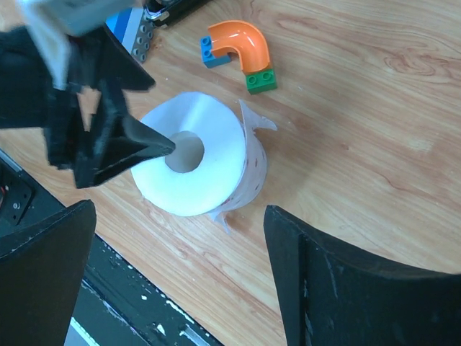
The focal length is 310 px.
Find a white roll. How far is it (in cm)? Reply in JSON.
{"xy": [205, 180], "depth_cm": 25.9}
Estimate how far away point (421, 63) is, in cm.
30.4
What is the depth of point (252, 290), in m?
0.348
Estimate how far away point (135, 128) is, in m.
0.199
